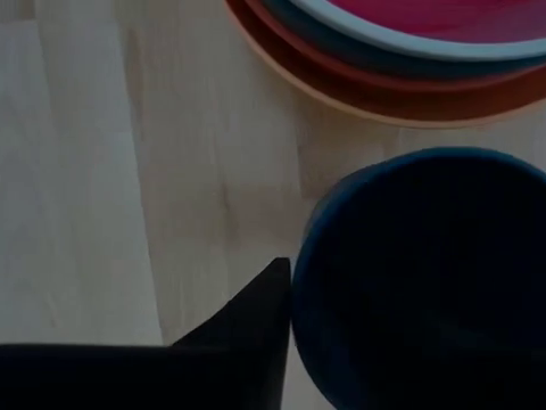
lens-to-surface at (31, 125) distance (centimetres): 20
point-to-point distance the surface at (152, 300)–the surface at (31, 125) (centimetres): 11
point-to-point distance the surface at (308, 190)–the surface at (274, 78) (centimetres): 6
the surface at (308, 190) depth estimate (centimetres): 19
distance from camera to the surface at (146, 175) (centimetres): 20
